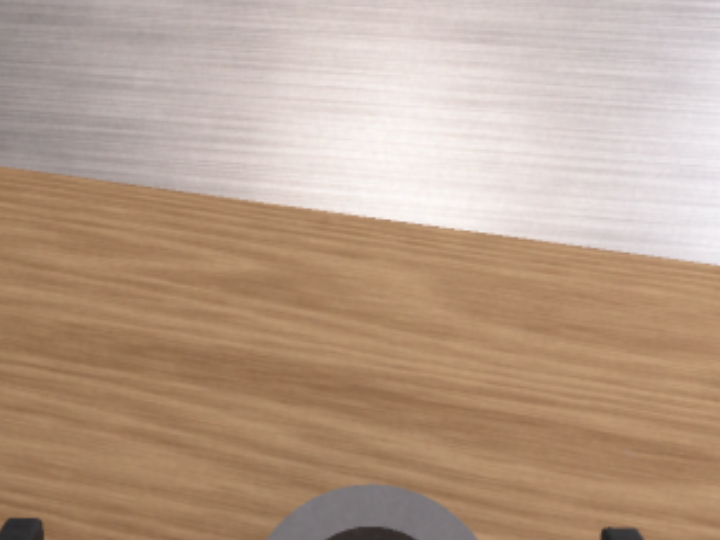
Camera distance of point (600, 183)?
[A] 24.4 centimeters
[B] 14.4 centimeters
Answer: A
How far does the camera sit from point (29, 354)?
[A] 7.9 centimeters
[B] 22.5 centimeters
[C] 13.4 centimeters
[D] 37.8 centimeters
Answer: B
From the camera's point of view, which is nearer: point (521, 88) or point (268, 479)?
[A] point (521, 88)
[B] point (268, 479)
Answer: B
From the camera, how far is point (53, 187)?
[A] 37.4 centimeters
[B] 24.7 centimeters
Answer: B
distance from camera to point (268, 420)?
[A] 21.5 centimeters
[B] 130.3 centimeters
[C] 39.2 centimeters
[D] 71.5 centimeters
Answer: A
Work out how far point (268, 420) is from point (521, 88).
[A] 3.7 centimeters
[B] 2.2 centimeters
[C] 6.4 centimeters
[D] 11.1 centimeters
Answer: D
